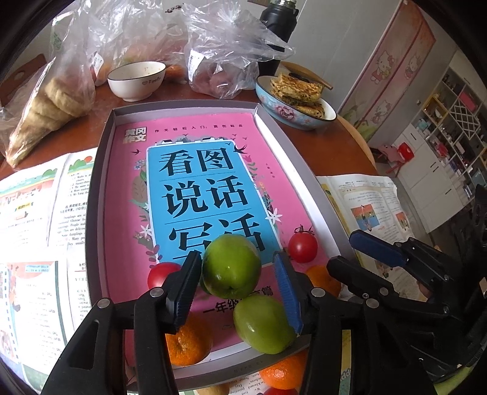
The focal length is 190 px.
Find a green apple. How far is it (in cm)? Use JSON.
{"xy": [231, 266], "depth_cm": 11.4}
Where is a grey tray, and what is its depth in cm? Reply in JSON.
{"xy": [99, 194], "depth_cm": 14.4}
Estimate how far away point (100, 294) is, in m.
0.099
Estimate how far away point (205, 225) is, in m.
0.170
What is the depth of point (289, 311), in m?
0.077
